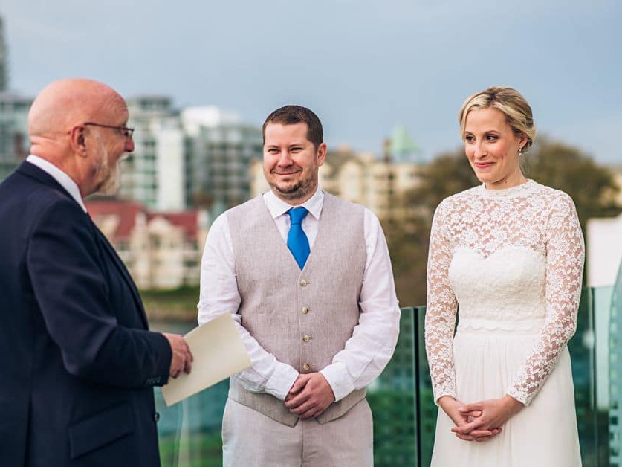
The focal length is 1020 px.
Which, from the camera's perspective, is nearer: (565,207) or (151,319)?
(565,207)

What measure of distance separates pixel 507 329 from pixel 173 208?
7274 centimetres

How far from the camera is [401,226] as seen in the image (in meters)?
45.0

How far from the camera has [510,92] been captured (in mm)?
2725

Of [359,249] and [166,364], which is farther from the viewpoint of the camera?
[359,249]

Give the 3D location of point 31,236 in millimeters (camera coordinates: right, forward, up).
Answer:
(-548, 1991, -5)

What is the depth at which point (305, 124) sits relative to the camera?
8.98ft

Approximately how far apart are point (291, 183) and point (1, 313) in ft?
3.19

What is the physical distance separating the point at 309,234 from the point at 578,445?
36.1 inches

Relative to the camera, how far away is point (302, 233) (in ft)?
9.06

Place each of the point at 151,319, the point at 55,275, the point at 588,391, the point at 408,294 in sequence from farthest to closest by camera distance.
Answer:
the point at 151,319 → the point at 408,294 → the point at 588,391 → the point at 55,275

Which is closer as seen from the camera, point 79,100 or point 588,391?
point 79,100

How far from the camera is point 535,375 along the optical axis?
2.63 metres

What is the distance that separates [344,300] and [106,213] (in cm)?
6613

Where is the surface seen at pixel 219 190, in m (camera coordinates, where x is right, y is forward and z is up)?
(-6.94, 77.23, 3.25)

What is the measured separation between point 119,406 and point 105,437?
71mm

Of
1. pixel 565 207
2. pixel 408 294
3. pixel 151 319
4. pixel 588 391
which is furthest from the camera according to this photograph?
pixel 151 319

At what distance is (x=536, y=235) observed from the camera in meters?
2.66

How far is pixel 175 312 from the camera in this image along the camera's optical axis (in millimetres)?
57506

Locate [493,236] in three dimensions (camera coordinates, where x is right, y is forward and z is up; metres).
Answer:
(0.49, 2.72, -0.01)

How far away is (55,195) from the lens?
2.03 m

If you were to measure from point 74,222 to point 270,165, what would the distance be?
0.81 meters

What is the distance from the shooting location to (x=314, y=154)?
2770 mm
